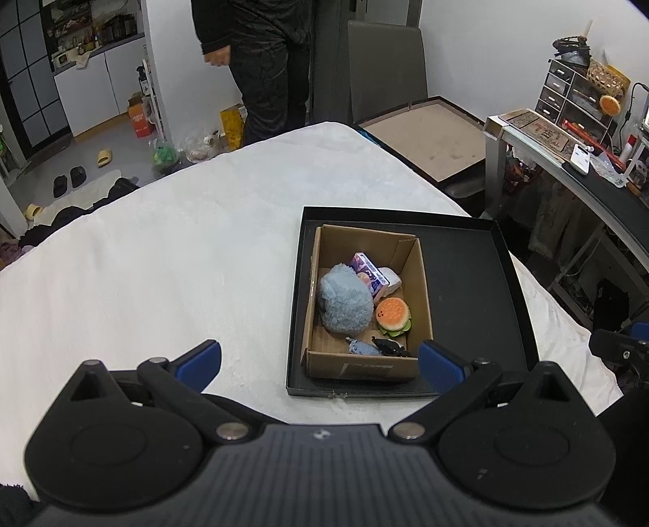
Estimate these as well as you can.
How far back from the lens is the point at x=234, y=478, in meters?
0.044 meters.
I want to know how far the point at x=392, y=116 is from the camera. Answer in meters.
0.872 meters.
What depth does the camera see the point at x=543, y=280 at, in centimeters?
83.2 centimeters.
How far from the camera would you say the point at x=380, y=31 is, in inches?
29.5 inches.
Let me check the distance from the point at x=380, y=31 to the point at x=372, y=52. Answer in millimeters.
96 millimeters.
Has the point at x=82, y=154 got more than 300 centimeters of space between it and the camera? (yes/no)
No.
